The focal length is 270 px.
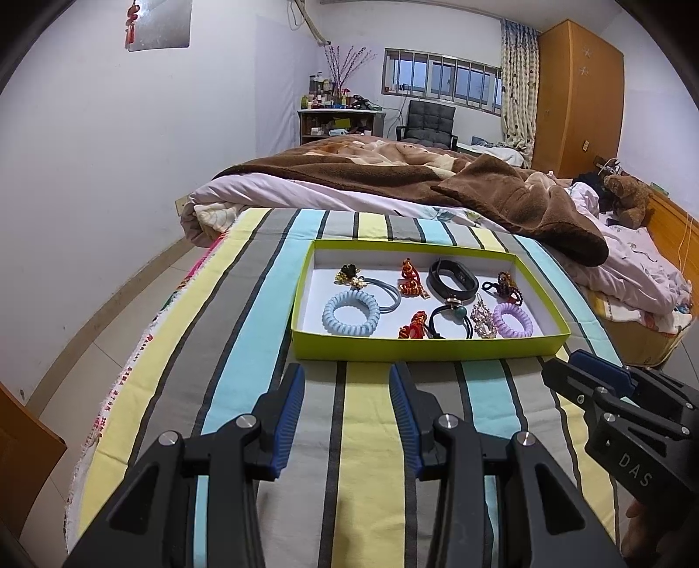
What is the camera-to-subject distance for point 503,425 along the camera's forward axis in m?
0.171

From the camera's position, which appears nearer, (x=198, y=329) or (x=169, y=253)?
(x=198, y=329)

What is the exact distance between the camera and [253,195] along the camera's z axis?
2.002 feet

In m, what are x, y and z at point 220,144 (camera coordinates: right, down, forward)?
(-0.757, -0.956, 1.310)

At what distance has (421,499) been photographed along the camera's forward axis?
0.441ft

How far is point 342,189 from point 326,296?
50.5 centimetres

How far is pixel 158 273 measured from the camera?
3.759 ft

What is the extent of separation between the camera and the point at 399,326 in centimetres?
25.1

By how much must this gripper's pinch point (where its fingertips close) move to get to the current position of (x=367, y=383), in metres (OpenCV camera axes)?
(0.018, 0.031, 0.076)

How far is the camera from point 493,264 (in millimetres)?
324

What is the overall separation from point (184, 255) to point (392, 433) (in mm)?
1513

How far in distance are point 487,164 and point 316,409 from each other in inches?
34.06

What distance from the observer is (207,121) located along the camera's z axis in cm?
112.3

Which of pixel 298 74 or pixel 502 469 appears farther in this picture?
pixel 298 74

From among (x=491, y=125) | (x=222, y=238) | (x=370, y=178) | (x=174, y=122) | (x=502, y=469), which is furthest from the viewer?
(x=491, y=125)

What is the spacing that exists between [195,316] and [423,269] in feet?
0.892

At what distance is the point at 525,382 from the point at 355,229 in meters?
0.307

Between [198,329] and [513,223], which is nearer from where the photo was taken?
[198,329]

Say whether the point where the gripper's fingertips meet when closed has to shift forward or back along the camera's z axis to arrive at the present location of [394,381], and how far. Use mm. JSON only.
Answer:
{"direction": "back", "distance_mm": 22}

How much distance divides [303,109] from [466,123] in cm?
156.3

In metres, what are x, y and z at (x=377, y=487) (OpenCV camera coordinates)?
(0.021, 0.121, 0.143)

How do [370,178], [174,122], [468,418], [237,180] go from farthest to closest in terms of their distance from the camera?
[174,122] > [370,178] > [237,180] > [468,418]

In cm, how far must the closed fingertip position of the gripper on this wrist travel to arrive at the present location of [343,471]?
8.1

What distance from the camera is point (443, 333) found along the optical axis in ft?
0.808

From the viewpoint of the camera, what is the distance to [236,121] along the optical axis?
1348mm

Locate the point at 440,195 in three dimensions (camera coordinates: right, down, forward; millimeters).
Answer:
(255, -282, 645)

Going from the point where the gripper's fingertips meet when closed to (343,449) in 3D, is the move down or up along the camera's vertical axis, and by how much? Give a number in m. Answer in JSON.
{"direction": "down", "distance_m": 0.067}
